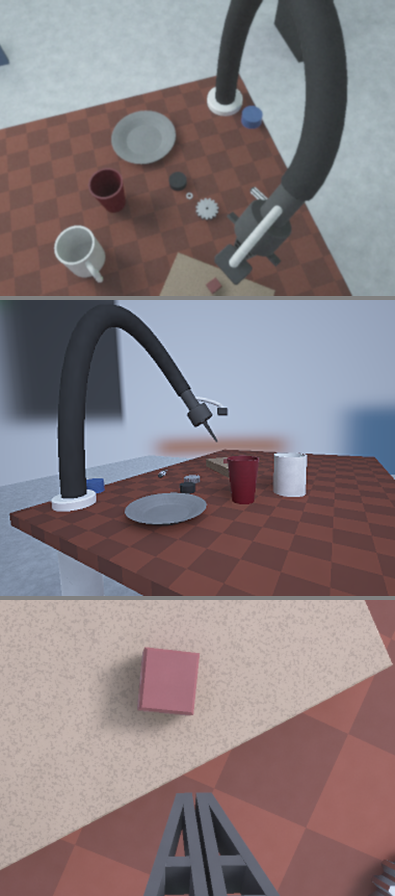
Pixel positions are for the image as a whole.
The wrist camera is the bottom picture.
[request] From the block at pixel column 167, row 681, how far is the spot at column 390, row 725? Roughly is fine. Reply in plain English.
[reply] Somewhere around 13 centimeters.
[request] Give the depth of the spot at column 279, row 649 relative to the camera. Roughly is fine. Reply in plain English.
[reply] Roughly 17 centimeters.
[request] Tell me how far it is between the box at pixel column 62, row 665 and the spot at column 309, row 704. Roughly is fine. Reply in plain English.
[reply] The distance is about 10 centimeters.
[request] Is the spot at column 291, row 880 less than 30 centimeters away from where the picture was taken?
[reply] yes
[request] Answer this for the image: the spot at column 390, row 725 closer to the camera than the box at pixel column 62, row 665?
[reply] no
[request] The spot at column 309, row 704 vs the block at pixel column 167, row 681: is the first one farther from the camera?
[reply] yes
